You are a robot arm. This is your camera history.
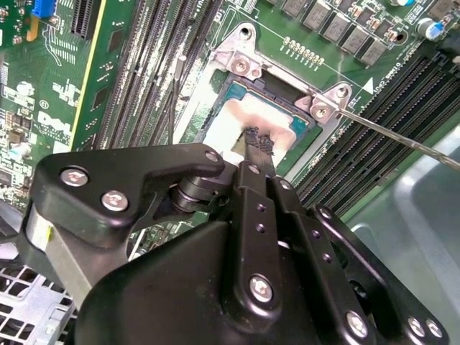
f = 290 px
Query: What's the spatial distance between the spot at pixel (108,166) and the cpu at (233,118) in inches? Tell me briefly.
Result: 3.2 inches or so.
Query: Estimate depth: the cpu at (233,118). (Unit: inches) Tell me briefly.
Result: It's 5.8 inches away.
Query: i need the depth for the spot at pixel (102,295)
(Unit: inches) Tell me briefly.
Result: Approximately 2.1 inches.
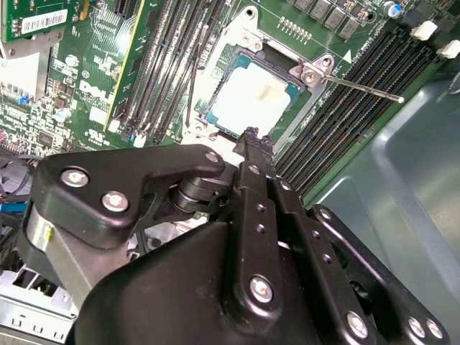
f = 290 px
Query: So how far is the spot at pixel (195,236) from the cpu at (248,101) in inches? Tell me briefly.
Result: Just about 5.2 inches.
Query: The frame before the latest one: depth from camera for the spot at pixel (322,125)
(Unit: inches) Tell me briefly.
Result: Maybe 6.0 inches.
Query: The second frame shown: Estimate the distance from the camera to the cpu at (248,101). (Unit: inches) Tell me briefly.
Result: Around 7.5 inches.
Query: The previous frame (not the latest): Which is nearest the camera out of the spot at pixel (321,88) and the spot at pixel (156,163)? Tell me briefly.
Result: The nearer one is the spot at pixel (156,163).
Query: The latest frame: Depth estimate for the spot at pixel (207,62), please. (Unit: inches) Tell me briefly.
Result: Approximately 7.3 inches.
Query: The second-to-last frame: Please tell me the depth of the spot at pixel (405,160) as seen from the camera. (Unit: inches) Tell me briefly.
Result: About 6.4 inches from the camera.
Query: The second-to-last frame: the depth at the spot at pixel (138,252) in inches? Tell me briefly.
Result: 9.0 inches from the camera.
